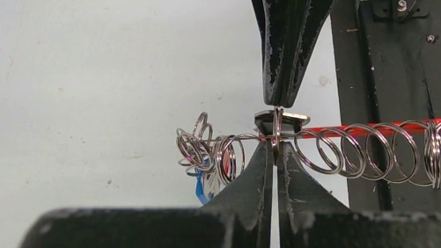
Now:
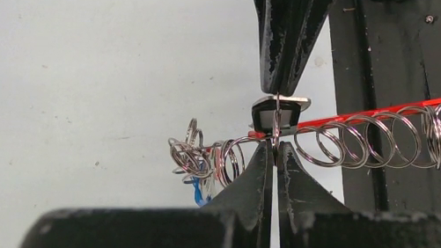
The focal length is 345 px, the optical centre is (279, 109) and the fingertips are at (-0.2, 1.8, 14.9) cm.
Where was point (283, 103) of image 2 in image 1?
[285, 119]
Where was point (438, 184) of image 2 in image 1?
out of view
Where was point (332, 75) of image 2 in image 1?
[336, 93]
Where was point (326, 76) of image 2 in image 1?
[330, 95]
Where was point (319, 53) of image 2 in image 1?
[324, 72]
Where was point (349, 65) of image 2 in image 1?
[353, 84]
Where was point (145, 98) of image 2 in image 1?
[156, 119]
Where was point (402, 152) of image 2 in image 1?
[401, 167]
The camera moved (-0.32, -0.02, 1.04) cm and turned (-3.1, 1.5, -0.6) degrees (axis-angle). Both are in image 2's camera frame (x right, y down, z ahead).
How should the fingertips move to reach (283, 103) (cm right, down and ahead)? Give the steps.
Match in image 1: (285, 119)
Lens distortion: small
Without the rotation = (285, 119) rotated by (3.1, -1.5, 0.6) degrees = (276, 100)
Disparity in x = 276 - 283 = -7 px, too small to triangulate
Depth by eye ~ 14.5 cm
Right of the camera = (x - centre x) * depth / focal length = (283 - 279) * 14.5 / 345 = 0.2 cm
Down from the camera = (y - centre y) * depth / focal length = (103 - 109) * 14.5 / 345 = -0.3 cm
Offset = (right, down, depth) - fingertips = (0.2, -0.3, 14.5) - (-0.2, 1.8, 14.9) = (0.4, -2.1, -0.4) cm
Between the fingers? maybe
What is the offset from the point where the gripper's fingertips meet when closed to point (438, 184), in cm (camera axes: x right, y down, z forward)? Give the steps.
Match in image 1: out of view, so can't triangulate
Depth by eye ~ 33.8 cm
Right of the camera = (x - centre x) * depth / focal length = (438 - 279) * 33.8 / 345 = 15.6 cm
Down from the camera = (y - centre y) * depth / focal length = (184 - 109) * 33.8 / 345 = 7.3 cm
Offset = (right, down, depth) - fingertips = (15.6, 7.3, 33.8) - (-0.2, 1.8, 14.9) = (15.8, 5.5, 18.9) cm
Between the fingers? no
